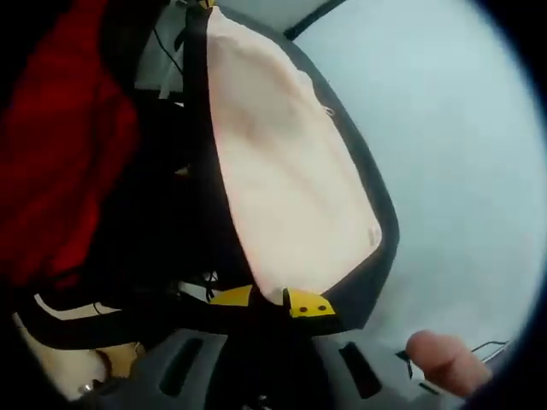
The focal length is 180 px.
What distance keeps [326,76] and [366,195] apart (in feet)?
2.373

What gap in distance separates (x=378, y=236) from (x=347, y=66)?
797mm

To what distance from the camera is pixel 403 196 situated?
565mm

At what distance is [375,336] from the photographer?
0.645 metres

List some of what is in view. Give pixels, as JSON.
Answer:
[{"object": "towel", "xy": [291, 178]}]

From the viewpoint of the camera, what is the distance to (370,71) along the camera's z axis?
0.545 metres

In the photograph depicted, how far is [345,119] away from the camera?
0.550m

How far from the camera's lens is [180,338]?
1.99 inches

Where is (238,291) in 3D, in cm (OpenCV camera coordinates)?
(-2.1, 5.3, 10.0)

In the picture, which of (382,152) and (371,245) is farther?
(382,152)

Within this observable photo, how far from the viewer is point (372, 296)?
0.888ft

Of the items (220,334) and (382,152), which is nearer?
(220,334)

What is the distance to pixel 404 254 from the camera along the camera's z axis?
0.570 m

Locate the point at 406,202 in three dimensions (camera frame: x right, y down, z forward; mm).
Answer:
(520, -8, 559)

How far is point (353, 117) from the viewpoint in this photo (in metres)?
0.666

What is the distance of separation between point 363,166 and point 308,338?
47.7 centimetres

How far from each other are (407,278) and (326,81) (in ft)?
3.199

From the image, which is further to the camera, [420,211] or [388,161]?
[388,161]
